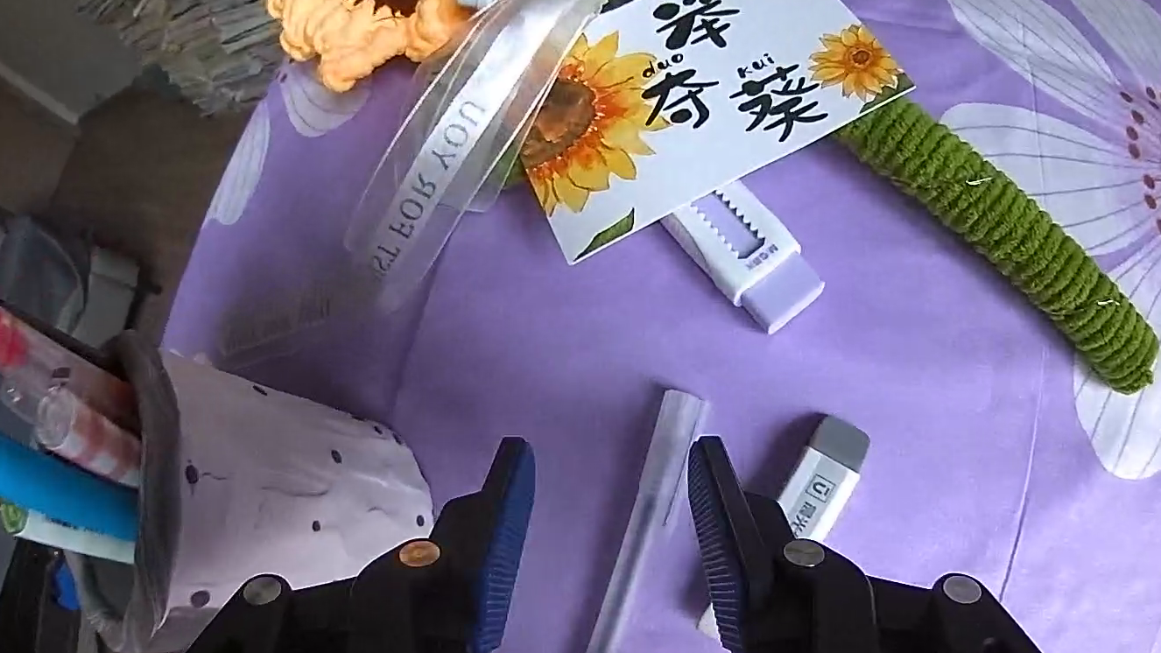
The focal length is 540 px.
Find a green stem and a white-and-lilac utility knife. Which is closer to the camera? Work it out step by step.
Green stem: pixel (1011, 221), depth ≈ 11.4 cm
White-and-lilac utility knife: pixel (750, 264), depth ≈ 13.9 cm
Depths: 11.4 < 13.9
Closer: green stem
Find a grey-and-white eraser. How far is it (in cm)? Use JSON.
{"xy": [824, 475], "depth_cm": 12.3}
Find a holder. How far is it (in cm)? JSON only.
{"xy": [267, 492], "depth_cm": 9.6}
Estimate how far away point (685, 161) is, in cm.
13.9
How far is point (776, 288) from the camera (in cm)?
13.8
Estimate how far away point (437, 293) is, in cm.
17.8
